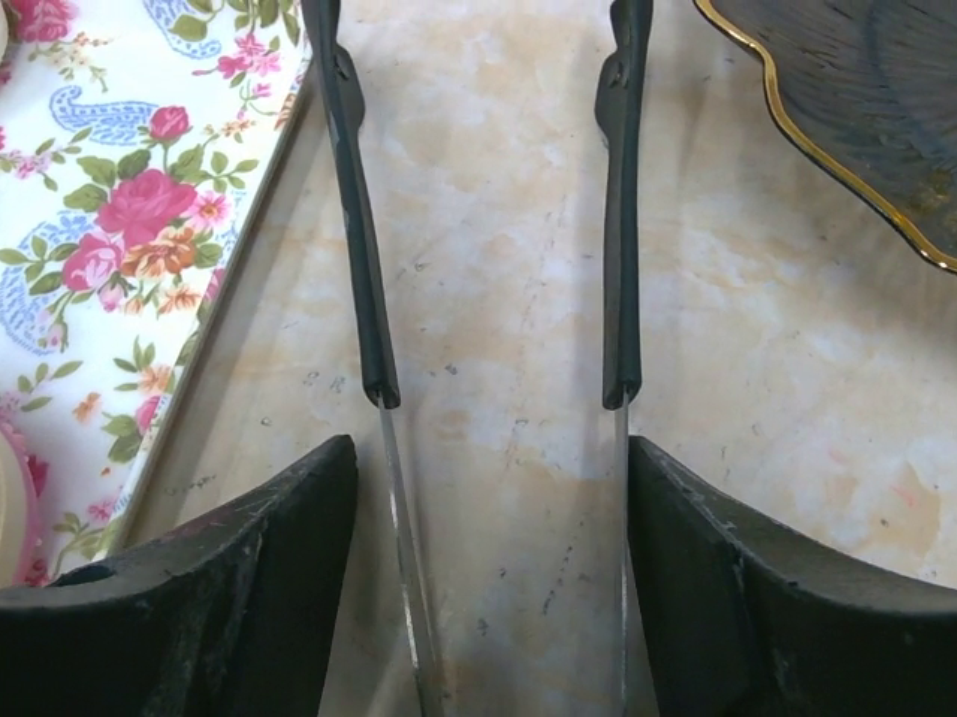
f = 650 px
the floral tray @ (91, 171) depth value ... 18.5 cm
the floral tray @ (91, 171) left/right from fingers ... 11.6 cm to the left
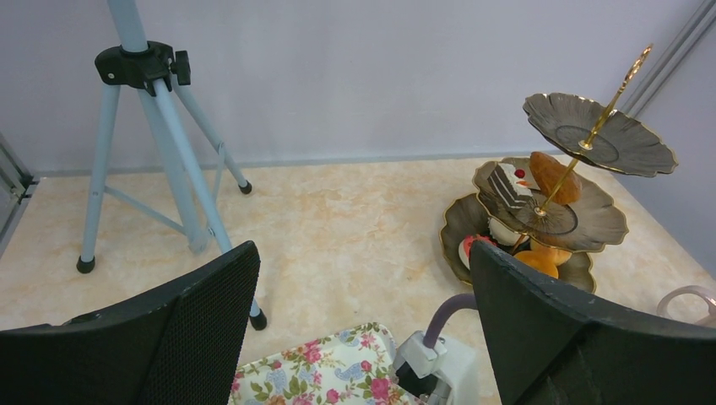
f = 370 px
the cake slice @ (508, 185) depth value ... 49.6 cm
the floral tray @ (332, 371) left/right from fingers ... 3.9 cm to the left
